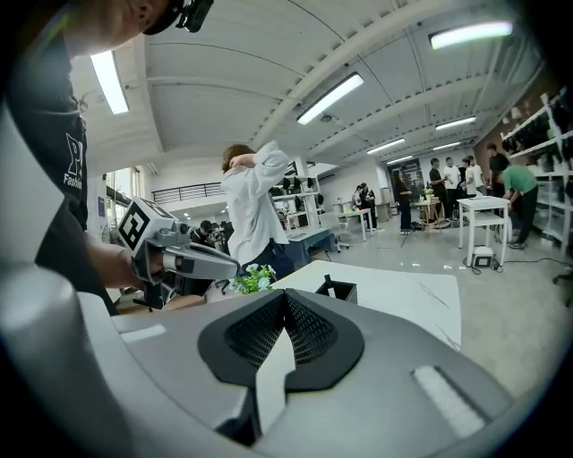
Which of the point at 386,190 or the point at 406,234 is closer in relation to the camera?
the point at 406,234

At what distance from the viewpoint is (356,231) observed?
4.203 metres

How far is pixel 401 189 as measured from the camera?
2528 millimetres

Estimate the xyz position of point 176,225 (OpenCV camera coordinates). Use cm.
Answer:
(-18.2, 0.3, 18.8)

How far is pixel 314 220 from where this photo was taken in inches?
147.48

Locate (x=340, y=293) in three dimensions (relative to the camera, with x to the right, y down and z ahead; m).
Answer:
(0.152, 0.197, 0.343)

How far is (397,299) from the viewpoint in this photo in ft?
1.076

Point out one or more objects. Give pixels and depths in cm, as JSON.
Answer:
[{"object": "holder", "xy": [337, 290], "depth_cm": 34.6}]

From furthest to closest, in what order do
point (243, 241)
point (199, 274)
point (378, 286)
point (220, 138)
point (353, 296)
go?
point (220, 138)
point (243, 241)
point (378, 286)
point (353, 296)
point (199, 274)

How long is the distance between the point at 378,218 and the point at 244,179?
555.0cm

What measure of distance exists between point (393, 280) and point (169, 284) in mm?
665

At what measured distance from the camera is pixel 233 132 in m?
2.324

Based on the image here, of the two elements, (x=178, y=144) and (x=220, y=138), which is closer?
(x=178, y=144)

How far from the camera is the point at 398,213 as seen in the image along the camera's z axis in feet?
16.941

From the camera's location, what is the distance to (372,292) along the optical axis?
1.338 ft

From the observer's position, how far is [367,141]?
3.689 m

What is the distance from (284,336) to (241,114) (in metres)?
2.819

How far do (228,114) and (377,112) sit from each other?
306.1 centimetres
